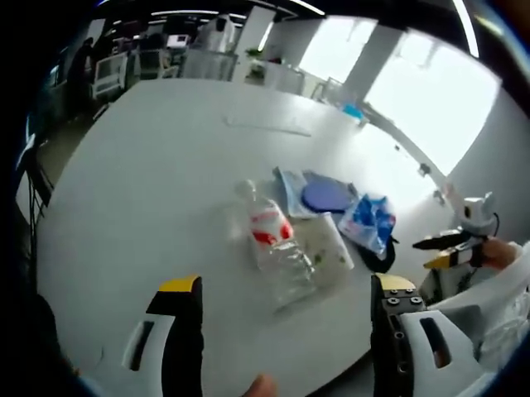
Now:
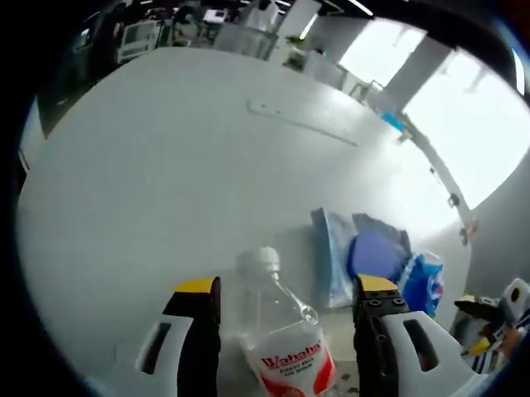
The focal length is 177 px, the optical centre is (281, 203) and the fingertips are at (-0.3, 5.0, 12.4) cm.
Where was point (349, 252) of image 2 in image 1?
[302, 193]
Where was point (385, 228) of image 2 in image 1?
[332, 181]
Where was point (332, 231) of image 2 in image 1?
[287, 180]
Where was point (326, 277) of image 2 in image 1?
[285, 203]
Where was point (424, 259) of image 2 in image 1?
[369, 196]
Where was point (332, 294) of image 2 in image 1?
[291, 212]
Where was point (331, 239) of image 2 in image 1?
[286, 184]
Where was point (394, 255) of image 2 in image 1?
[343, 197]
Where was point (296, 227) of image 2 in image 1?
[265, 182]
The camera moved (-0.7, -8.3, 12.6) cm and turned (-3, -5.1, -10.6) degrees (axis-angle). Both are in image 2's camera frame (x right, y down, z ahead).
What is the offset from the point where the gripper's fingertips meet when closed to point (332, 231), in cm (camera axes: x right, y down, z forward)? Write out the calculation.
Same point in image 1: (287, 180)
Lens distortion: small
Corrected for the turn = (287, 180) rotated by (3, 5.1, 10.6) degrees = (308, 173)
Shift in y = 173 - 231 = -58 px
Pixels from centre = 173 - 203 = -30 px
Depth = (focal length × move down - pixels from centre × move ahead) / shift = (177 × (-8.3) - (-30) × 12.6) / (-58) = (-1469.1 - (-378)) / (-58) = -1091.1 / (-58) = 18.8 cm
Right of the camera ≈ 5.6 cm
Down from the camera ≈ 3.2 cm
From the fingertips = (right, down, depth) - fingertips = (5.6, 3.2, 18.8) - (-0.3, 5.0, 12.4) = (5.9, -1.8, 6.4) cm
If I closed now, would that point be between the fingertips? no
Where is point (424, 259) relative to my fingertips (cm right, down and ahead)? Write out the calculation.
Same point in image 1: (369, 196)
Lens distortion: too large to triangulate
Depth by eye ≈ 20.7 cm
Right of the camera ≈ 23.4 cm
Down from the camera ≈ 9.2 cm
From the fingertips = (right, down, depth) - fingertips = (23.4, 9.2, 20.7) - (-0.3, 5.0, 12.4) = (23.7, 4.2, 8.3) cm
If I closed now, would that point be between the fingertips? no
